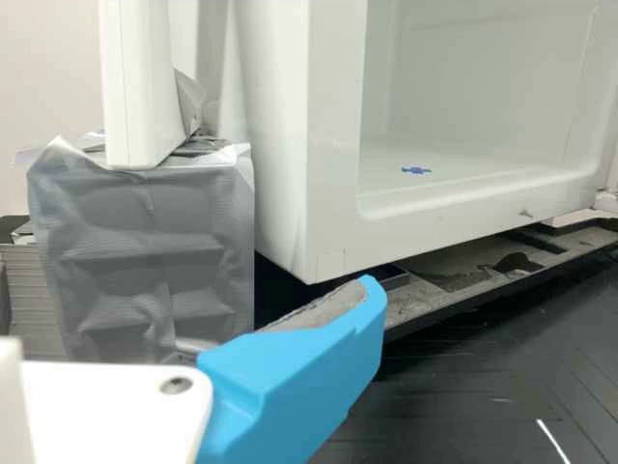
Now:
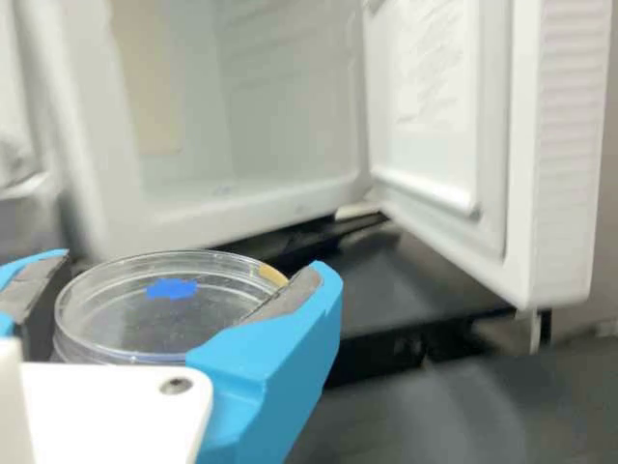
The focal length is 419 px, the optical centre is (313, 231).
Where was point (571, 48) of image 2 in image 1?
out of view
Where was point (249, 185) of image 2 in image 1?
[438, 164]
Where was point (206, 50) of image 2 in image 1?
out of view
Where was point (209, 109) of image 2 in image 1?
[374, 56]
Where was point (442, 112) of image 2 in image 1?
out of view
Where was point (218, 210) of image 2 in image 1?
[436, 209]
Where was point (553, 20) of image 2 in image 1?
out of view
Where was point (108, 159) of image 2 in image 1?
[328, 127]
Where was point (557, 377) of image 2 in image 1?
out of view
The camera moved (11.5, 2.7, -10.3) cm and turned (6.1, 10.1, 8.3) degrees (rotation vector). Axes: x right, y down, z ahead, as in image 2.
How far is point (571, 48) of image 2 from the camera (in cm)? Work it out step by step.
Match in image 1: out of view, so can't triangulate
Depth ≈ 19.1 cm
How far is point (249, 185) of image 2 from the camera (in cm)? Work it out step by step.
Match in image 1: (438, 164)
Lens distortion: small
Corrected for the turn = (438, 164) rotated by (-6.1, -10.1, -8.3) degrees = (353, 199)
Disparity in x = 353 - 249 = 104 px
Pixels from centre = 353 - 313 = 40 px
Depth = (focal length · move right - pixels from centre · move ahead) / disparity = (419 · 11.5 - 40 · (-10.3)) / 104 = (4818.5 - (-412)) / 104 = 5230.5 / 104 = 50.3 cm
